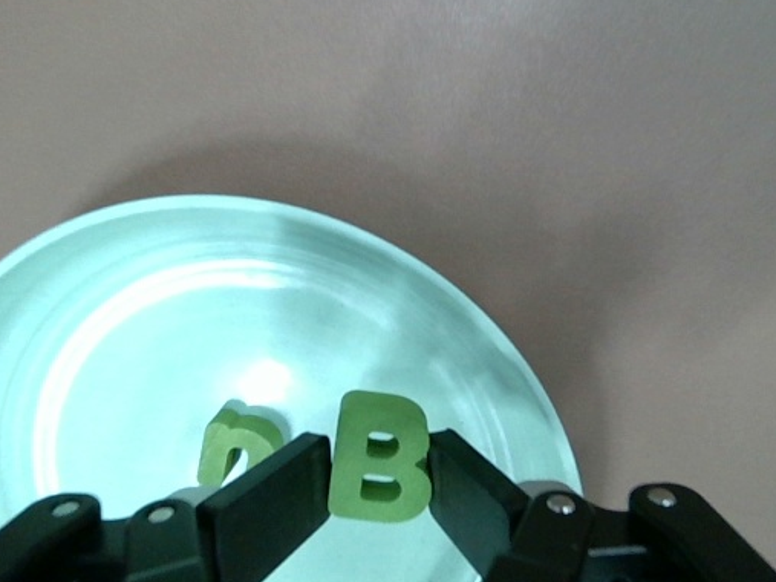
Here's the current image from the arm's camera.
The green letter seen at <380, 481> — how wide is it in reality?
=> 2.2 centimeters
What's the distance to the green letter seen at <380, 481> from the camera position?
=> 14.2 centimeters
